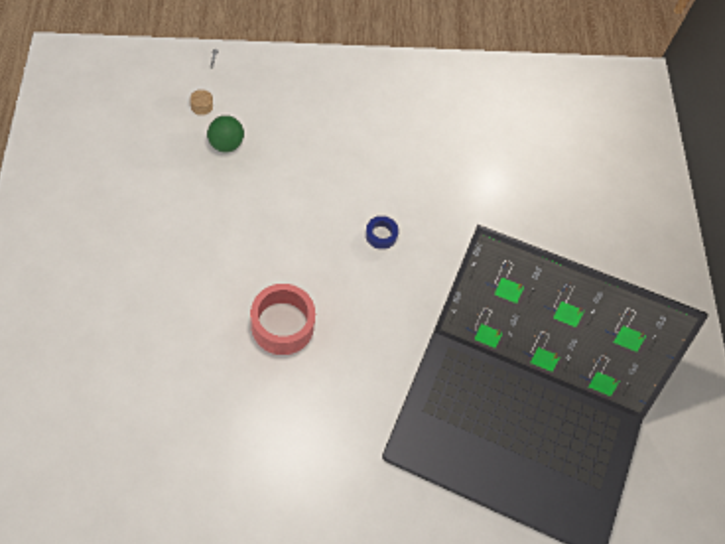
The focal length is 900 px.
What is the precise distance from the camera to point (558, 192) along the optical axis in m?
1.545

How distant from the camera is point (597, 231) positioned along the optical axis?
1517mm

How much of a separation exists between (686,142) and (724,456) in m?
0.539

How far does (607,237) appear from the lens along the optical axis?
151.3cm

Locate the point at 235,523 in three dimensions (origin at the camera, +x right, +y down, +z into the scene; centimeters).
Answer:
(-17.6, 34.7, 124.5)

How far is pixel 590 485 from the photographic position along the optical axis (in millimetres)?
1309

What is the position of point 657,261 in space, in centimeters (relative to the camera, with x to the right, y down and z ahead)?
(46.7, -1.8, 150.1)

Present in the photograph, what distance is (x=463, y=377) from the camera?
1.364m

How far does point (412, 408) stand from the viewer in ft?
4.376

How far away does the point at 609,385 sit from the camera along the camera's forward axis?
1349 millimetres

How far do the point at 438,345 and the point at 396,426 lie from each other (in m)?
0.144

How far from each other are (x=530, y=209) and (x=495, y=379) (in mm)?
316

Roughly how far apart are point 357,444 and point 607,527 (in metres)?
0.355

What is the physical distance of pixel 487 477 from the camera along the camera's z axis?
1299 mm

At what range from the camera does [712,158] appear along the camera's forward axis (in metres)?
1.503

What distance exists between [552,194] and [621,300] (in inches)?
12.48

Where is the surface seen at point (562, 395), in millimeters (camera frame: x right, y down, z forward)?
(290, 180, 1366)
